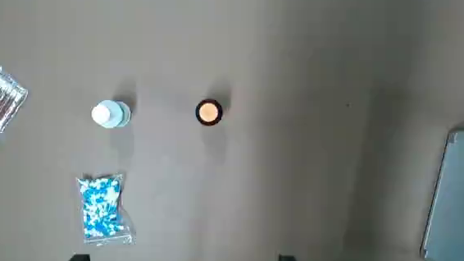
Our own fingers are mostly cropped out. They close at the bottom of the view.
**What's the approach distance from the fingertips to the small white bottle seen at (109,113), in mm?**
357

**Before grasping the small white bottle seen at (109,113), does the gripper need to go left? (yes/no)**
Yes

